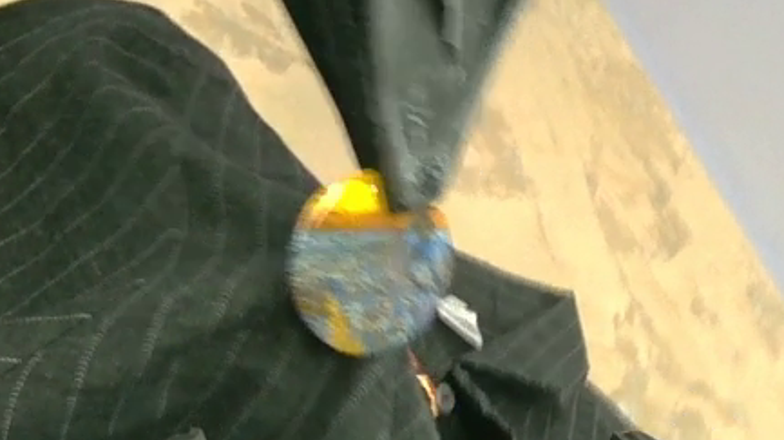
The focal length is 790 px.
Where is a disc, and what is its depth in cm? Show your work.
Pixel: (372, 256)
Endpoints: (295, 227), (436, 309)
Size in pixels = sqrt((436 - 295)^2 + (309 - 227)^2) = 163 px
Real size: about 3.7 cm
Depth = focal length * real size / size in pixels = 790 * 3.7 / 163 = 17.9 cm
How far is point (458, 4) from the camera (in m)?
0.181
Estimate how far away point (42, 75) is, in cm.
22.8
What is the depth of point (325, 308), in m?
0.176
